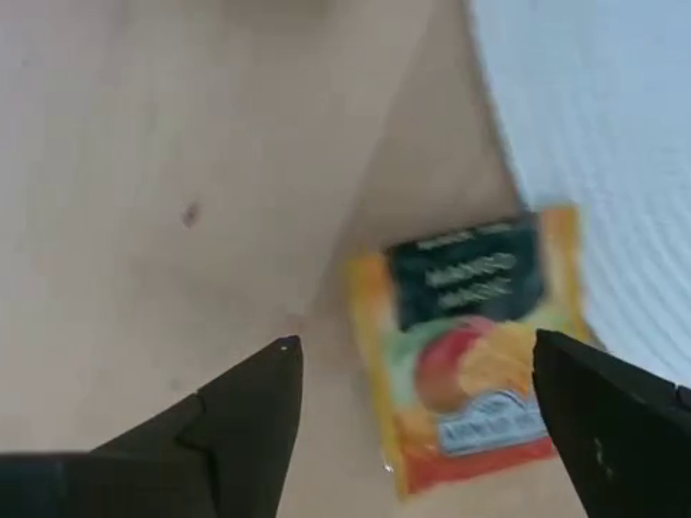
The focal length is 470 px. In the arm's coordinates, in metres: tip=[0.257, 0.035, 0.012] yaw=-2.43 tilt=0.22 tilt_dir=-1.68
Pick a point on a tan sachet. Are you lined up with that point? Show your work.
Tan sachet: at (471, 344)
Going straight down, the gripper lands at: (402, 328)
Error right in the image ≈ 0.018 m
Error up in the image ≈ -0.005 m
Image right, in the arm's axes = (cos(yaw), sin(yaw)) = (cos(-2.43), sin(-2.43)) = (-0.757, -0.653)
Image up, in the arm's axes = (-sin(yaw), cos(yaw)) = (0.653, -0.757)
Move = error right · image right + error up · image up = 0.018 · (-0.757, -0.653) + (-0.005) · (0.653, -0.757) = (-0.017, -0.008) m
Target = tip + move = (0.257, 0.035) + (-0.017, -0.008) = (0.240, 0.027) m
Length of the move = √((-0.017)² + (-0.008)²) = 0.019 m
Lined up (within 0.02 m)? 0.019 < 0.02, so yes
